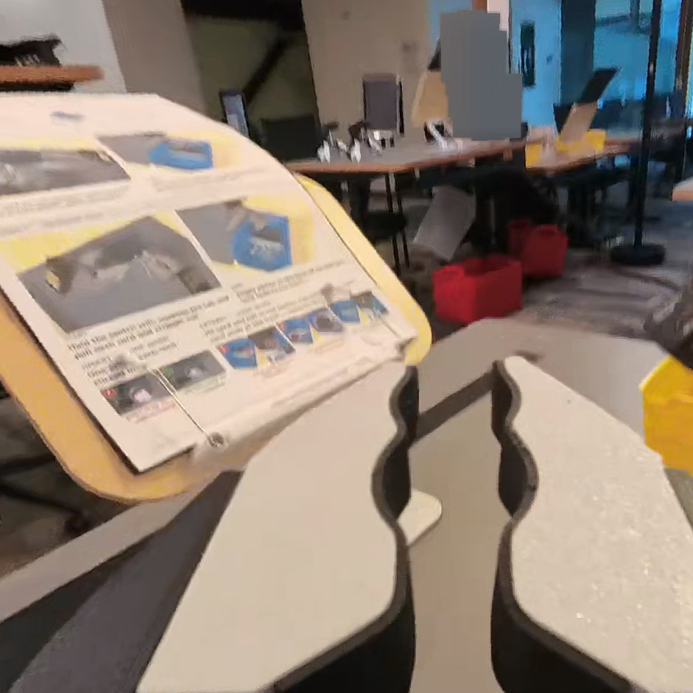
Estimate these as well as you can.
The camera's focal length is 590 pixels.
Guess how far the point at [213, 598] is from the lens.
It's 0.074 m away.
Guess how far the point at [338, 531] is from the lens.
It's 0.081 m away.
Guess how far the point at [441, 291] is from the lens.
It's 3.185 m away.
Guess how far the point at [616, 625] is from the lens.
It's 0.061 m away.
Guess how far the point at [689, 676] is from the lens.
It's 0.054 m away.
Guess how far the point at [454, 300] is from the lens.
It's 3.146 m away.
